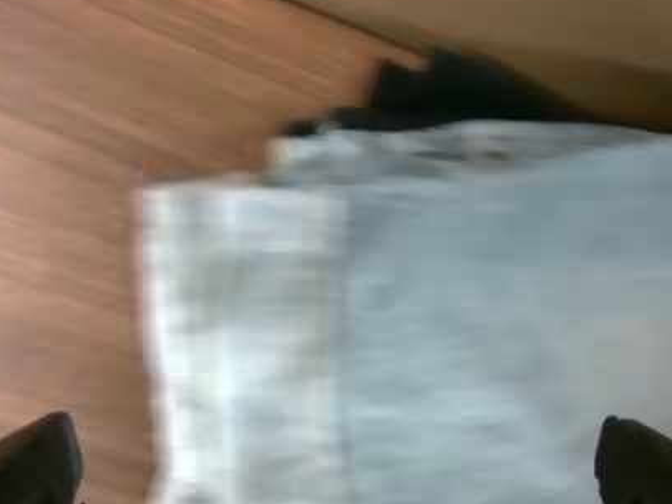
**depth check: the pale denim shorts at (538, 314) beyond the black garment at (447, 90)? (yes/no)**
No.

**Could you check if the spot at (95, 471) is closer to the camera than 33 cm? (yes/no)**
Yes.

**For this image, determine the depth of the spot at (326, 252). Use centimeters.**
19.6 cm.

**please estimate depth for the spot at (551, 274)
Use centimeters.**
20.3 cm.

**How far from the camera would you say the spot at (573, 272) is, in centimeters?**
20.4 cm.

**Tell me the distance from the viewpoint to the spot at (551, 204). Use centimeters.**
19.6 cm.

